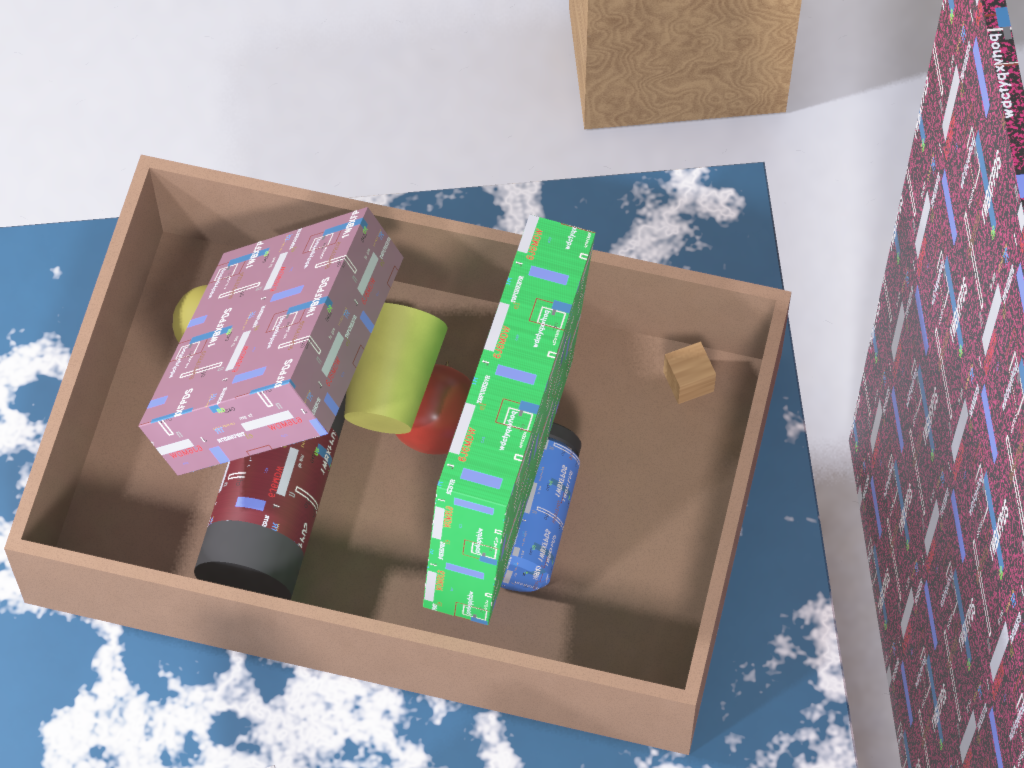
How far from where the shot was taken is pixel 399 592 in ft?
8.892

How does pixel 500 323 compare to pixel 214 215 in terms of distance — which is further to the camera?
pixel 214 215

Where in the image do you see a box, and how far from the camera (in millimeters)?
[273,343], 2569 millimeters

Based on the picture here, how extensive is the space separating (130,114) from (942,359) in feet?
4.088

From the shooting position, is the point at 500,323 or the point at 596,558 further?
the point at 596,558

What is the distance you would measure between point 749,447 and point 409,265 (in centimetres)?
38.2

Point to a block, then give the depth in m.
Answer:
(689, 372), 2.767 m

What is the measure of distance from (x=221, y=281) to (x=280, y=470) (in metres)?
0.179

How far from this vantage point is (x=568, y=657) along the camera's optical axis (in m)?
2.682

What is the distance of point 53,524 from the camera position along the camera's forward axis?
2706 millimetres

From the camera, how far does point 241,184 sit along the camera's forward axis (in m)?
2.763

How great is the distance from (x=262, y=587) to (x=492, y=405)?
314mm

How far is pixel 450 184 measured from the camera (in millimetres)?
3669

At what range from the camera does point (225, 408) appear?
2.543 metres

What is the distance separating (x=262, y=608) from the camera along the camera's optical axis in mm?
2580

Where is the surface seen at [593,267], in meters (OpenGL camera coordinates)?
(0.073, 0.104, -2.735)

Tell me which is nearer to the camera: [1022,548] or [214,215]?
[1022,548]

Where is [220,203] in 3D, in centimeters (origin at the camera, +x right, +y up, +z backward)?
(-26.6, 16.5, -279.9)

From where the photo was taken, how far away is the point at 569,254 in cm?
256.8
